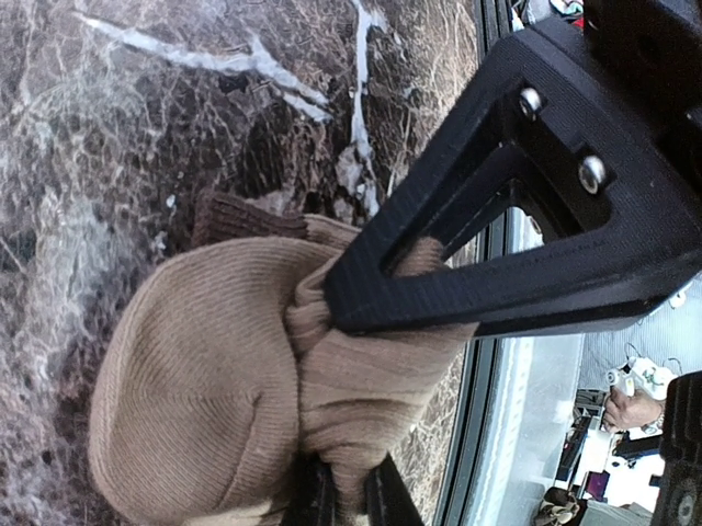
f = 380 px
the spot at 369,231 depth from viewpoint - 84 millimetres.
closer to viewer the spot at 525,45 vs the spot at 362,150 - The spot at 525,45.
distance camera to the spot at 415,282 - 76 millimetres.
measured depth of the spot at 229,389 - 69 millimetres.
